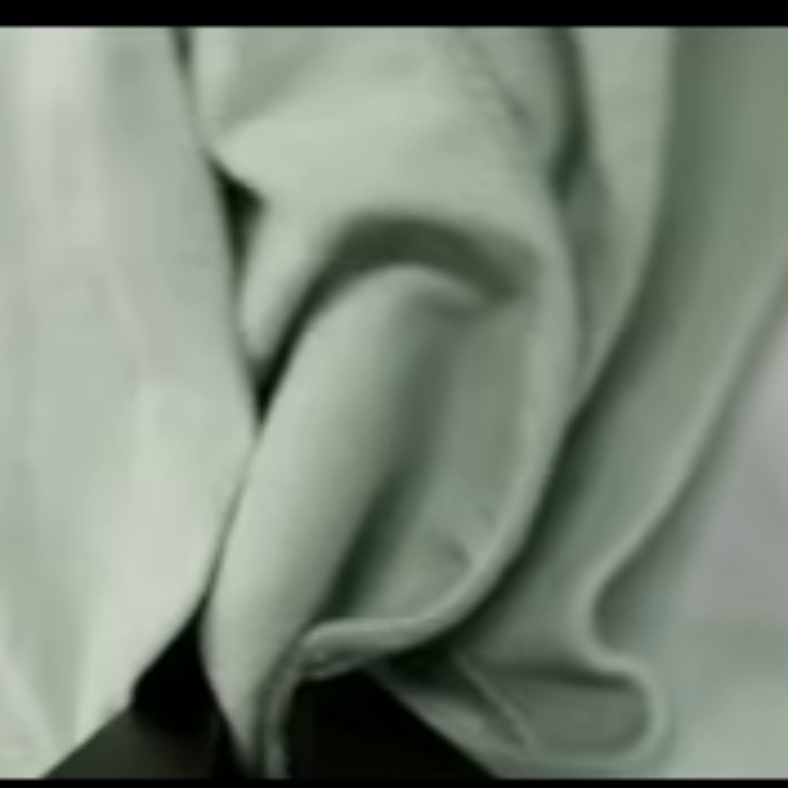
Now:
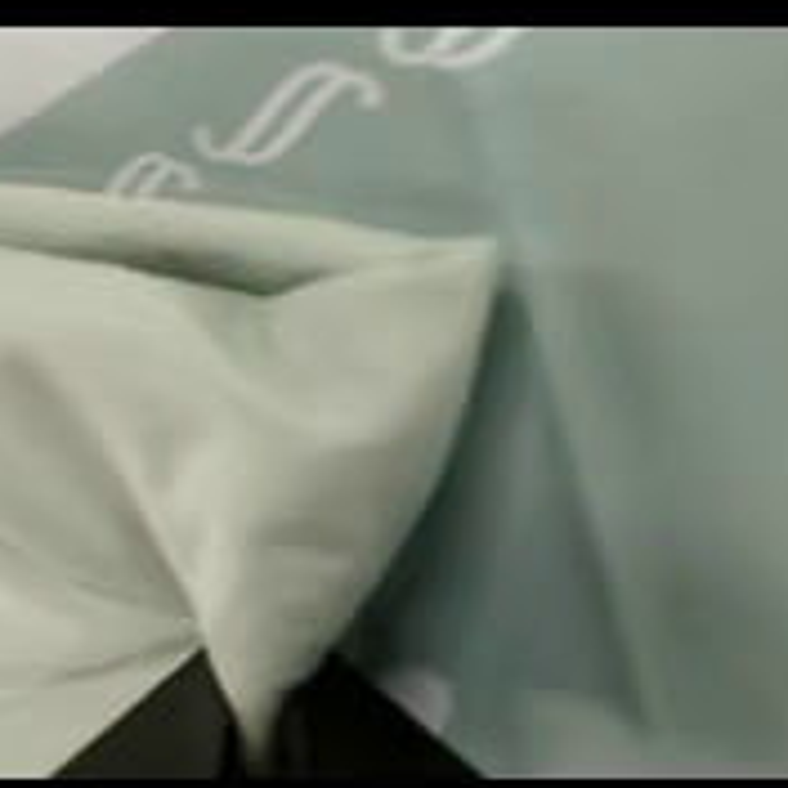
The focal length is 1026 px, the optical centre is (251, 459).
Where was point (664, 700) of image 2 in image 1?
out of view
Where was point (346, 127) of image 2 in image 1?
out of view
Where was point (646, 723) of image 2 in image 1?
out of view
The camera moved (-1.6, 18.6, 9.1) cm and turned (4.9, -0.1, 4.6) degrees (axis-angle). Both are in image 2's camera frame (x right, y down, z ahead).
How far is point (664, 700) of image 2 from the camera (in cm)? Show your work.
Match in image 1: out of view, so can't triangulate
Depth ≈ 13.2 cm
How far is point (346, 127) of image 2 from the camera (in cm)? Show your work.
Match in image 1: out of view, so can't triangulate
Depth ≈ 13.9 cm
